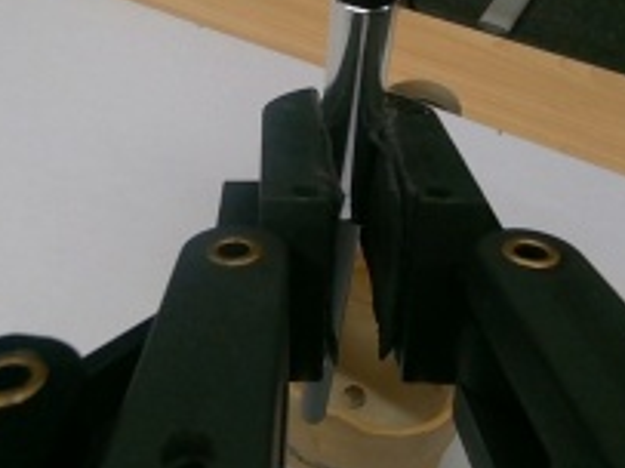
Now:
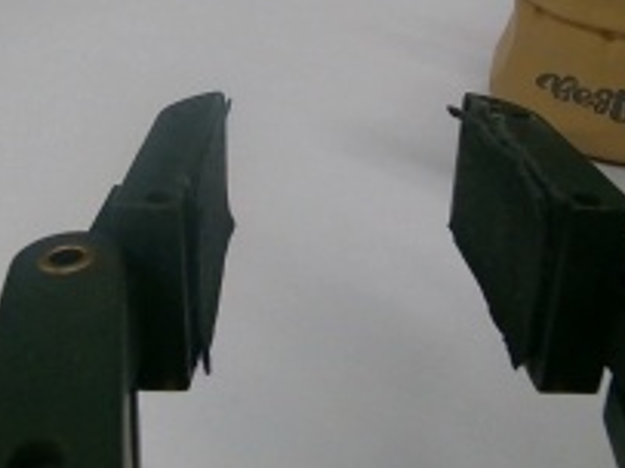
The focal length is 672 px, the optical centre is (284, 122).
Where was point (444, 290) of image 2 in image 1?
out of view
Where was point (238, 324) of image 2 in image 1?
out of view
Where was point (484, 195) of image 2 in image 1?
on the gripper
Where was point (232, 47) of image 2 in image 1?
[2, 280]
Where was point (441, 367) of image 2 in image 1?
out of view
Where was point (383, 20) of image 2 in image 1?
[163, 250]
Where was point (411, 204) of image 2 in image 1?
out of view
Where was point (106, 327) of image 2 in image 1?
on the gripper
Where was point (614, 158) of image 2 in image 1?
out of view
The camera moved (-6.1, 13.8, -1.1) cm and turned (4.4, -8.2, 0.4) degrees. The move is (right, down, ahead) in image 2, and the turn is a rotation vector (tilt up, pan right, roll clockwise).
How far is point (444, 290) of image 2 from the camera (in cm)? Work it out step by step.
Same point in image 1: out of view, so can't triangulate
Depth by eye ≈ 21.7 cm
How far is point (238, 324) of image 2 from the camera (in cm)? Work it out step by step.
Same point in image 1: out of view, so can't triangulate
Depth by eye ≈ 22.0 cm
